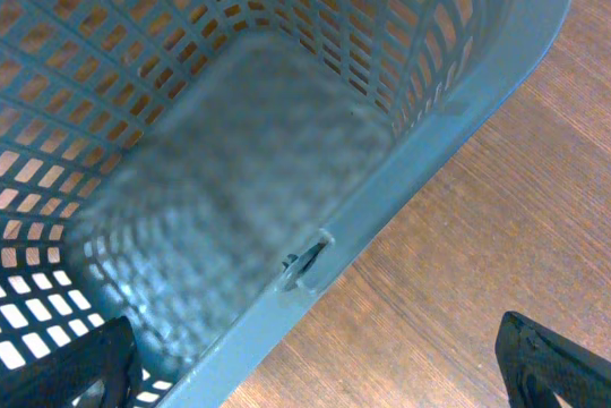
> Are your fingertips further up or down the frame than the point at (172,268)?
The fingertips are further down in the frame.
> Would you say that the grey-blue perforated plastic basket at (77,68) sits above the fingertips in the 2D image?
Yes.
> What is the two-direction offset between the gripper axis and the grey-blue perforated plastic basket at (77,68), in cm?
Go 19.3 cm left and 4.2 cm up.
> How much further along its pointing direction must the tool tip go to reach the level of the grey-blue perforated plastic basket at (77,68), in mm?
237 mm in the pointing direction.
